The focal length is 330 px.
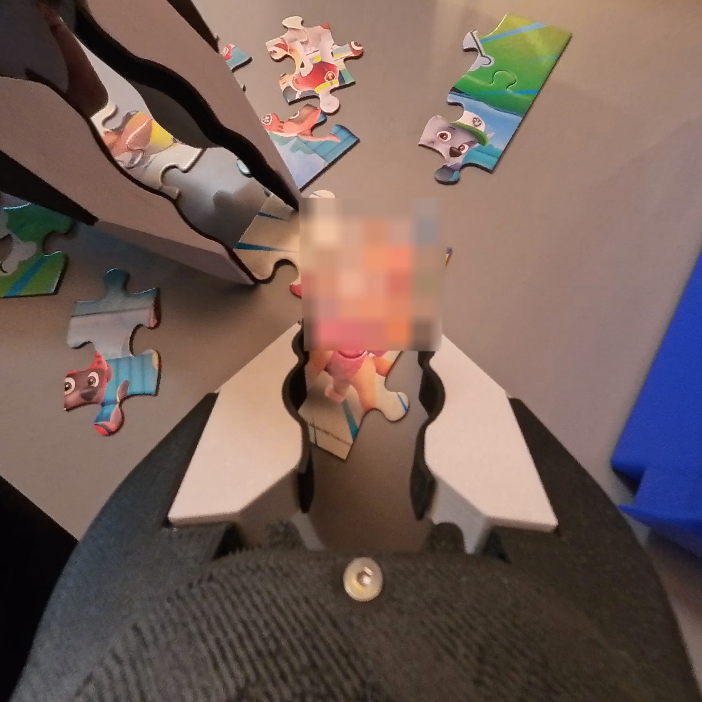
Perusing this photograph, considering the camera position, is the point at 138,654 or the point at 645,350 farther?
the point at 645,350

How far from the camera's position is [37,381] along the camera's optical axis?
0.168m

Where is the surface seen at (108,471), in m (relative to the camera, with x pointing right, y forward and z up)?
(-0.109, 0.152, -0.054)

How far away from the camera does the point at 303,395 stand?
11.0cm

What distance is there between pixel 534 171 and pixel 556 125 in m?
0.034

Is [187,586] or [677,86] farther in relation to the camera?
[677,86]

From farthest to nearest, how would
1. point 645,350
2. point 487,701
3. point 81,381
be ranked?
point 81,381 > point 645,350 > point 487,701

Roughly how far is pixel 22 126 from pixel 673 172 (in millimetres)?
275

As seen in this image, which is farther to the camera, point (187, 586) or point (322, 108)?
point (322, 108)

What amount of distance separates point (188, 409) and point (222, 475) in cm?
9.9

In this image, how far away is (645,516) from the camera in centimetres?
9.1

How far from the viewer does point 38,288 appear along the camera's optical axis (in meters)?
0.182

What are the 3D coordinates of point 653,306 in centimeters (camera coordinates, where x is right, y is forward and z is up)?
(14.1, 14.6, 2.1)

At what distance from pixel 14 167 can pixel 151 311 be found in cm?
7.6

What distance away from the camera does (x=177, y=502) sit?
66mm

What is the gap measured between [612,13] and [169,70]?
0.861ft

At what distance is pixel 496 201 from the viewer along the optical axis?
6.70 inches

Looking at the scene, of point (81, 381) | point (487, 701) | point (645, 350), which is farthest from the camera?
point (81, 381)

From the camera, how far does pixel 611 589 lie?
0.050m

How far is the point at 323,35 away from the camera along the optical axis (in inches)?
8.48

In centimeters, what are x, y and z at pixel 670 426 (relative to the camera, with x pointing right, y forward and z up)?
(10.7, 10.4, -2.5)

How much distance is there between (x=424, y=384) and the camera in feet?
0.352

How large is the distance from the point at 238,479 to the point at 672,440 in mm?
131
